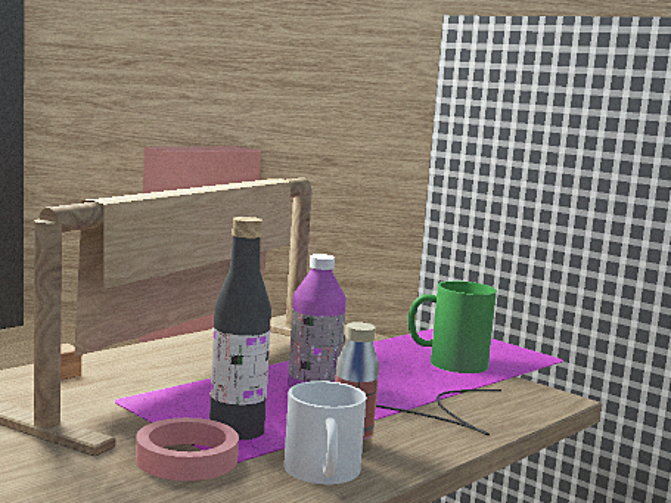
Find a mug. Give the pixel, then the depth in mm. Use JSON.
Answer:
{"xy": [325, 432], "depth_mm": 867}

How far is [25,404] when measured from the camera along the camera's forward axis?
1.022 m

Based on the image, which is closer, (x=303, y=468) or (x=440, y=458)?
(x=303, y=468)

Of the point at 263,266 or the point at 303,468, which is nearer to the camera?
the point at 303,468

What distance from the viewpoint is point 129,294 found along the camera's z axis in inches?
41.78

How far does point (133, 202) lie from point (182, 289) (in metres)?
0.190

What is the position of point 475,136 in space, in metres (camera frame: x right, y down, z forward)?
(0.251, -0.206, 1.656)

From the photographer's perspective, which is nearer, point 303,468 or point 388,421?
point 303,468

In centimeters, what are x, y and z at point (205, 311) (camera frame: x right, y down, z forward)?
(-17.1, 8.0, 120.4)

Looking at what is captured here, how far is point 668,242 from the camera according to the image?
1.435 meters

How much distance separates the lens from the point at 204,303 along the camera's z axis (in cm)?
119.8

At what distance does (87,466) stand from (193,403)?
0.200 meters

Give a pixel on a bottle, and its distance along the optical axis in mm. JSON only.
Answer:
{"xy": [316, 325], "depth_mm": 1105}

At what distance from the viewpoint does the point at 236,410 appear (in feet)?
3.133

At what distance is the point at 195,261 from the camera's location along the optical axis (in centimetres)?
110.2

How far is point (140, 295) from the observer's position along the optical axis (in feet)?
3.542

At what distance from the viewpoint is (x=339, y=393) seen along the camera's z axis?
3.065ft

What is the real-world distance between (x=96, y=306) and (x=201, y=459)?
248 mm

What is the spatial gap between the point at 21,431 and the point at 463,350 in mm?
583
